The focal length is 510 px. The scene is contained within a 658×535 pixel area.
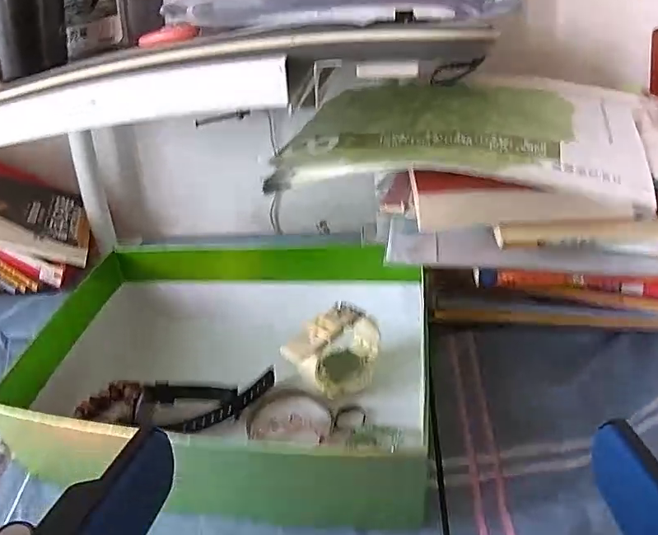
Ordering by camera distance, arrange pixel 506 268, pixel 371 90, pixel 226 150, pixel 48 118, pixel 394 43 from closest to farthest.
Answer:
pixel 394 43 < pixel 48 118 < pixel 506 268 < pixel 371 90 < pixel 226 150

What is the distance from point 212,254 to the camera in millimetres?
414

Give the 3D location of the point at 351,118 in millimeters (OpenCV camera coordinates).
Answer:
(16, -117, 386)

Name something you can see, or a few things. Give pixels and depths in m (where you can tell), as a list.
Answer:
- box (228, 481): 0.246 m
- cream watch (335, 349)
- bangle (290, 424)
- black watch (207, 399): 0.347 m

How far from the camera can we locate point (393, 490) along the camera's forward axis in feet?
0.762

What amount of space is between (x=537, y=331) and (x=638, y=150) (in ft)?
0.531

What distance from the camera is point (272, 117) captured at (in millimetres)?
564

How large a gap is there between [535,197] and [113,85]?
10.93 inches

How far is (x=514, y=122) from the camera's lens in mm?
335

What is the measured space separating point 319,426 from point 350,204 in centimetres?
34.0

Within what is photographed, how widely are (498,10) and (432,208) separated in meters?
0.141

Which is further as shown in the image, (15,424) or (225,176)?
(225,176)

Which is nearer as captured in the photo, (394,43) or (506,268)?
(394,43)

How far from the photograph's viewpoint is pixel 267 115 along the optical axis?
563 mm

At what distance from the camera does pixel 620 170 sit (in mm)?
272

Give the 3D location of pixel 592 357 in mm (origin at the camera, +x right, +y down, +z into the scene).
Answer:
(197, 67, 340)

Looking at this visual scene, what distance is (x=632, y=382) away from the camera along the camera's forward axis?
309 millimetres

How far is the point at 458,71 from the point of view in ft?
1.469
